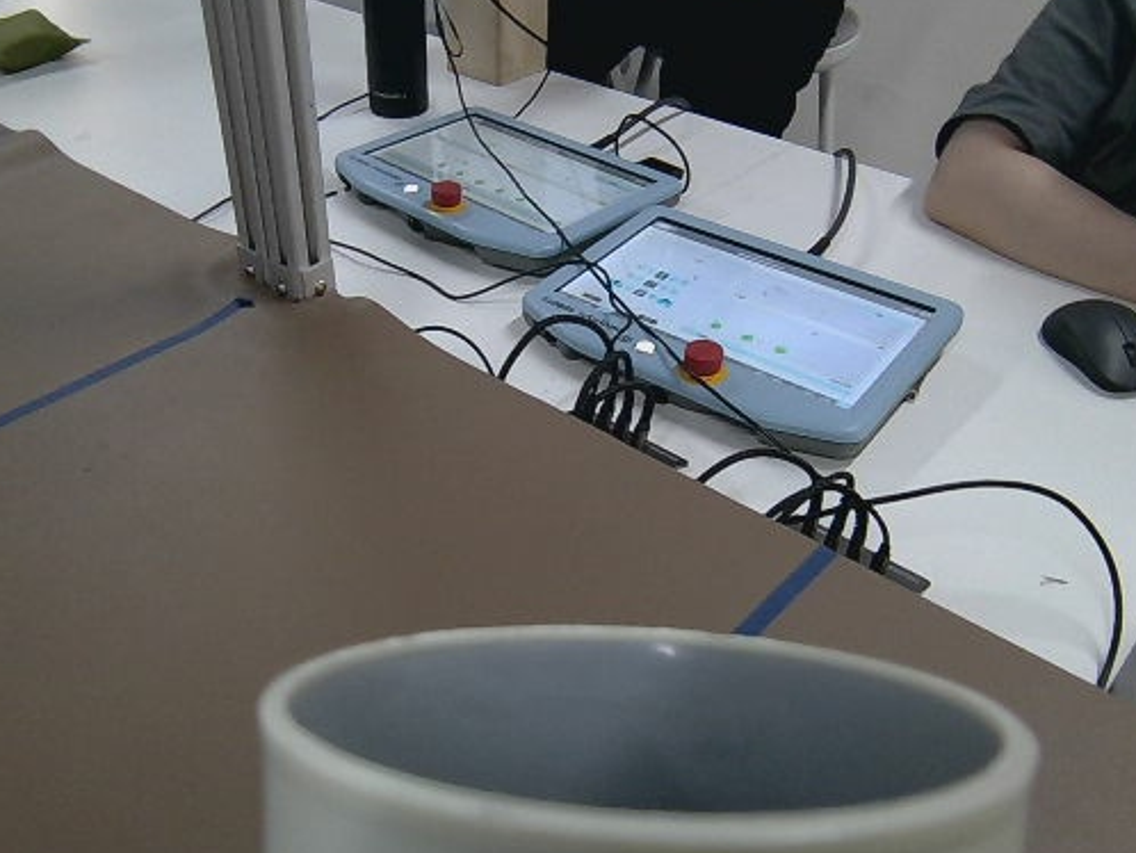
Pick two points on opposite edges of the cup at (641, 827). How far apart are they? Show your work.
True size ≈ 7.6 cm
Edge pixels: (268, 827), (1023, 827)
Size in the image = 1023 - 268 = 755 px
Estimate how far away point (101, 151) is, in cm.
115.3
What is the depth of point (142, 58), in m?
1.394
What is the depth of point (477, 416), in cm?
60.7
